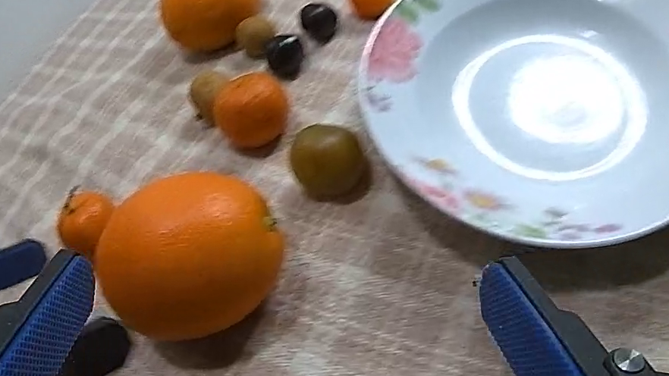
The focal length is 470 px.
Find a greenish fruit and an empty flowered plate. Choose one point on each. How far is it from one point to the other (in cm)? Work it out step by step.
Greenish fruit: pixel (328, 158), depth ≈ 19.9 cm
Empty flowered plate: pixel (554, 95), depth ≈ 19.5 cm
Gap across the image ≈ 11.3 cm
Depth gap = 19.9 - 19.5 = 0.4 cm
Straight-line distance = √(gap across the image² + depth gap²) = √(11.3² + 0.4²) = 11.3 cm
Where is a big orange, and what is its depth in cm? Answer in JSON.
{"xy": [190, 255], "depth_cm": 14.9}
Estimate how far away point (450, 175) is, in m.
0.171
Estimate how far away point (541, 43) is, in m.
0.217
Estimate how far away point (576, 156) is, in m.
0.170
